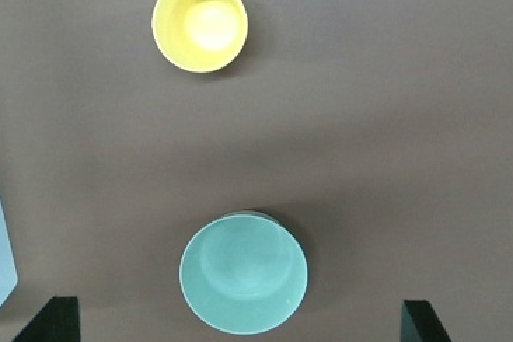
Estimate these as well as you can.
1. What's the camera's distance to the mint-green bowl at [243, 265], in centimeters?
55.7 cm
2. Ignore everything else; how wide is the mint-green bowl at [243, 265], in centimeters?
11.9 cm
